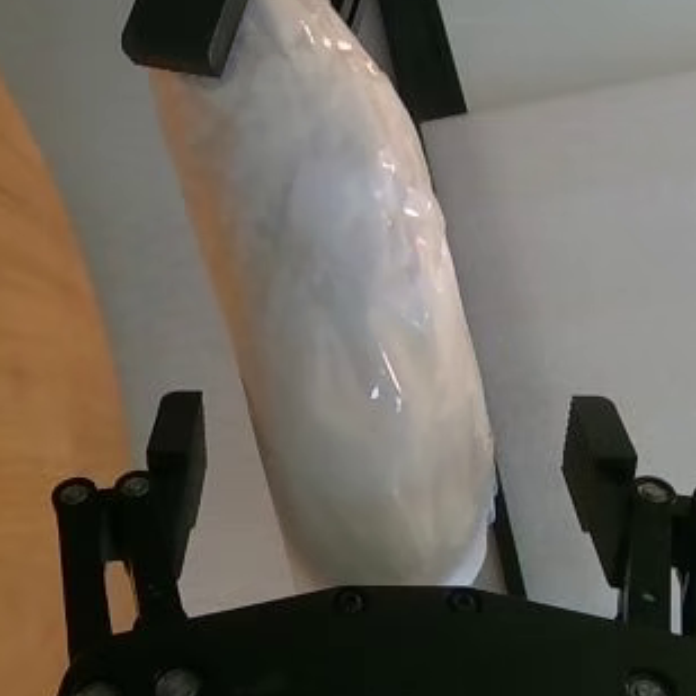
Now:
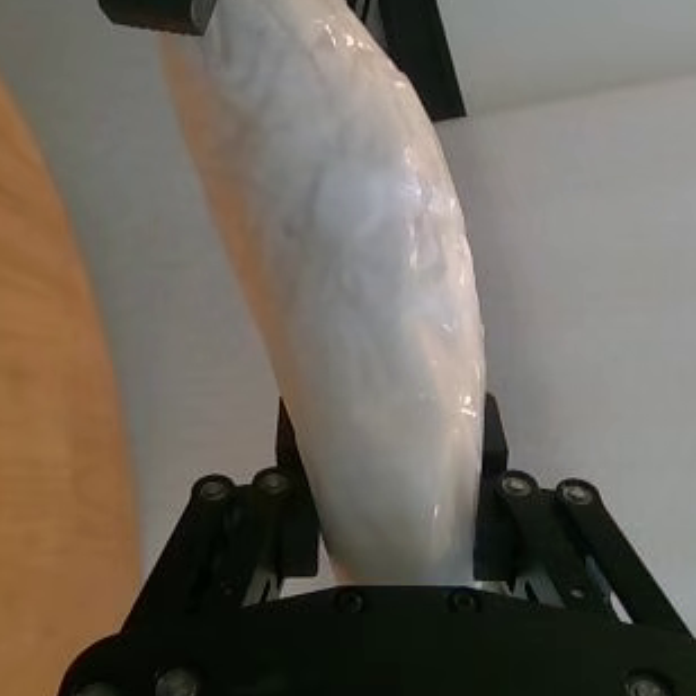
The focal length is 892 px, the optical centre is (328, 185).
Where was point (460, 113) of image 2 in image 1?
[461, 110]
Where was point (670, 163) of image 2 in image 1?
[670, 159]
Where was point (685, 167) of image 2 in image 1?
[686, 163]
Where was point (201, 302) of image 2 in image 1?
[203, 301]
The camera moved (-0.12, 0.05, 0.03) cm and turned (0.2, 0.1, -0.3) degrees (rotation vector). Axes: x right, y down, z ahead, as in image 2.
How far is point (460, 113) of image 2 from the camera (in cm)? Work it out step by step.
Same point in image 1: (461, 110)
Lens distortion: small
With the camera's turn undone = (461, 110) rotated by (-0.2, -0.1, 0.3) degrees = (460, 114)
Disparity in y = 114 - 113 = 1 px, too small to triangulate
Estimated depth ~ 76.9 cm
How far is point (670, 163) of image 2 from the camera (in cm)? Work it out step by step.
Same point in image 1: (670, 159)
Lens distortion: small
With the camera's turn undone = (670, 159) rotated by (-0.2, -0.1, 0.3) degrees = (668, 164)
Disparity in x = 668 - 670 = -2 px, too small to triangulate
Estimated depth ~ 70.5 cm
